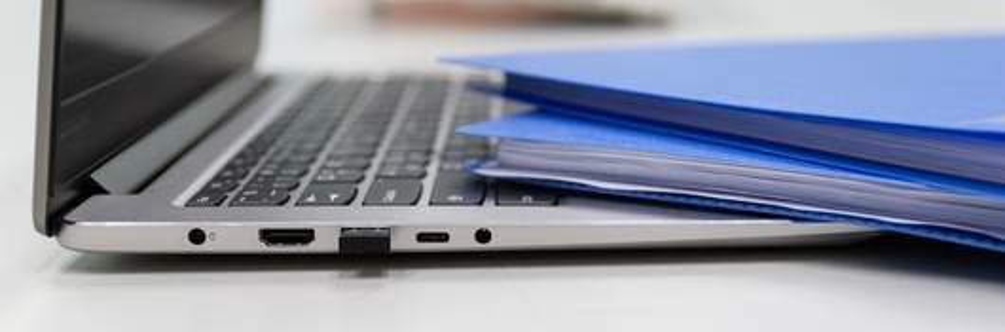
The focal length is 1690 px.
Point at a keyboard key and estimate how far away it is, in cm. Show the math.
Position in the image: (524, 196)
Edge pixels: (495, 194), (556, 198)
Size in pixels = sqrt((556 - 495)^2 + (198 - 194)^2) = 61 px
Real size: about 1.7 cm
Depth = focal length * real size / size in pixels = 1690 * 1.7 / 61 = 47.1 cm
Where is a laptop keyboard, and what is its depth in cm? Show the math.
Position in the image: (368, 150)
Edge pixels: (186, 203), (558, 196)
Size in pixels = sqrt((558 - 186)^2 + (203 - 196)^2) = 372 px
Real size: about 11.6 cm
Depth = focal length * real size / size in pixels = 1690 * 11.6 / 372 = 52.7 cm
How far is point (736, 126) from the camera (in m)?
0.462
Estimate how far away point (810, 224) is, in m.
0.439
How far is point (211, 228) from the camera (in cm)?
43.9
